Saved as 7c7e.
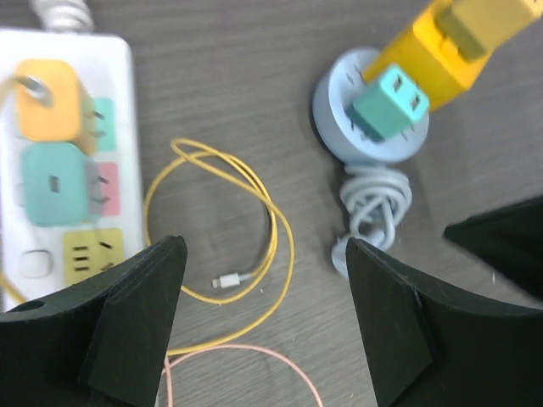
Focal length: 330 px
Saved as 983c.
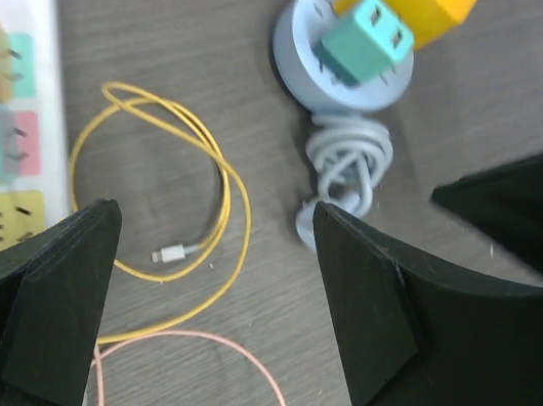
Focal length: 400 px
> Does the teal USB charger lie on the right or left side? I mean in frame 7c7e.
Right
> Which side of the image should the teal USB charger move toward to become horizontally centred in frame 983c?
Left
